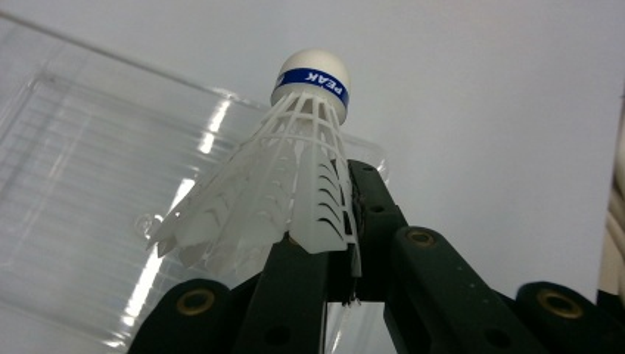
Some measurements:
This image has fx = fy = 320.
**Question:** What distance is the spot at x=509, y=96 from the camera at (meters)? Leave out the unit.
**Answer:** 0.255

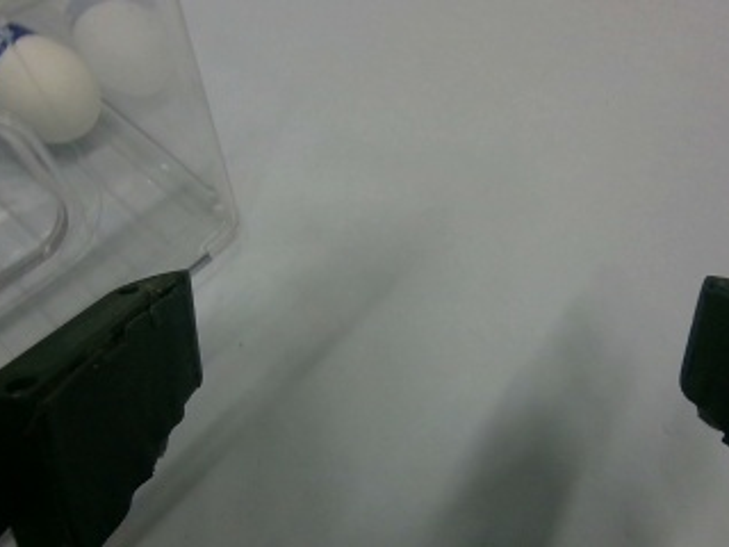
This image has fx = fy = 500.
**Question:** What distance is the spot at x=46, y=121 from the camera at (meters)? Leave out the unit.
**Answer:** 0.128

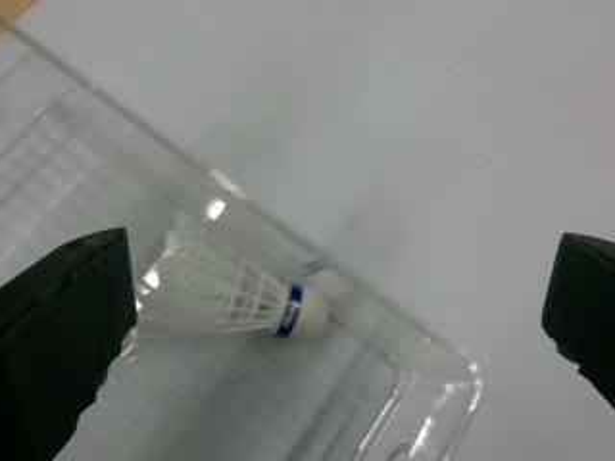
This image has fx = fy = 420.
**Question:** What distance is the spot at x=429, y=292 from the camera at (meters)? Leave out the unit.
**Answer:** 0.217

